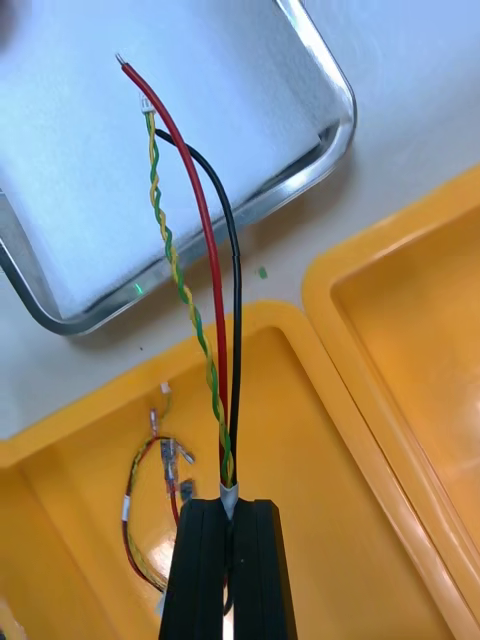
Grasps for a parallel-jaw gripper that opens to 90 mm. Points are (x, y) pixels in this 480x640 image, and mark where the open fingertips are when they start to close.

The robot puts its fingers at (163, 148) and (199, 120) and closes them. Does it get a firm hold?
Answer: Yes

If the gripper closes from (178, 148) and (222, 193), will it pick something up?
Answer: No

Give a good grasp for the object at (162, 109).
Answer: [[165, 156], [207, 126]]

